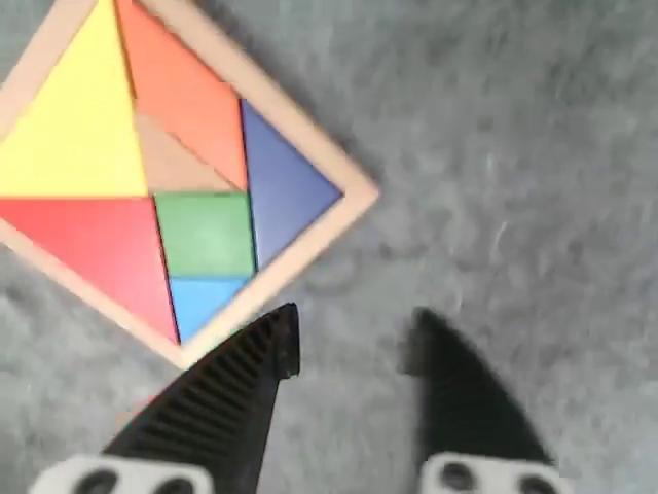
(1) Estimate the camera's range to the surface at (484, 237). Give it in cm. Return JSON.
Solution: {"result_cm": 18.6}
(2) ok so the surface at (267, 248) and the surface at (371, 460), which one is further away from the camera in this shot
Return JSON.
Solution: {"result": "surface at (371, 460)"}
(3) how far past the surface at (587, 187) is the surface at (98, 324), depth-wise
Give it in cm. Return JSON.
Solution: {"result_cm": 3.4}
